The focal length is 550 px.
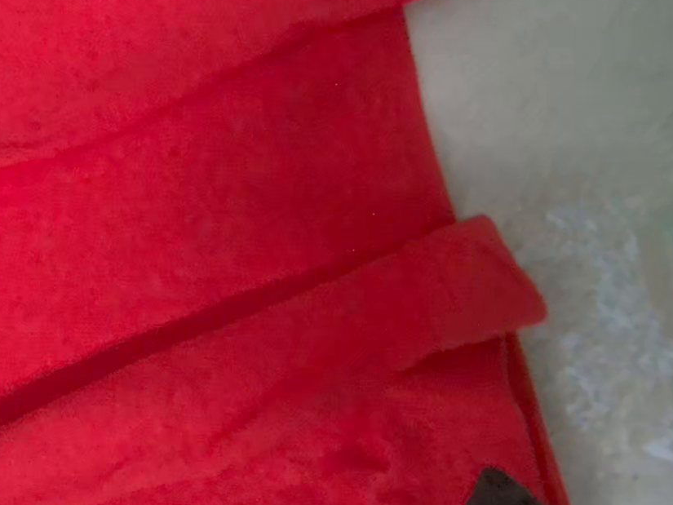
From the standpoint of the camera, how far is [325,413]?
147mm

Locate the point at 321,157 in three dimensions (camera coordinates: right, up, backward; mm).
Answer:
(-5, 25, -155)

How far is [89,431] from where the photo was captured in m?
0.152

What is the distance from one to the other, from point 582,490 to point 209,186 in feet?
0.373

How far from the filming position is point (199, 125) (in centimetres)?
16.1

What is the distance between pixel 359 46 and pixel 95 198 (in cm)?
9.3

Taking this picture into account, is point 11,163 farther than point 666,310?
Yes

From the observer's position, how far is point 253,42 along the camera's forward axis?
0.516ft

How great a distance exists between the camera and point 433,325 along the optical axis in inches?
5.52

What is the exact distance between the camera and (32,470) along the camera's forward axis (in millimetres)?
154

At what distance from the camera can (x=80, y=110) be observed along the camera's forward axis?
0.164m

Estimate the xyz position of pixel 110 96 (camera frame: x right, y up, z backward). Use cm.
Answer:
(-7.3, 4.7, -16.3)

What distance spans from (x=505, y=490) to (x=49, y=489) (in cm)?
12.8

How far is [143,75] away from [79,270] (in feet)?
0.207

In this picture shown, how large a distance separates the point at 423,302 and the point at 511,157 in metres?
0.040

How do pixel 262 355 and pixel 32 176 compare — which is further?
pixel 32 176

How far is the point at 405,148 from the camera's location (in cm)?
15.1

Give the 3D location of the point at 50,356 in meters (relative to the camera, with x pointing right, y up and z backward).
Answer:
(-0.094, -0.033, -0.168)

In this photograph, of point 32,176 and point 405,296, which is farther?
point 32,176

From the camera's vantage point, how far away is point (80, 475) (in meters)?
0.153
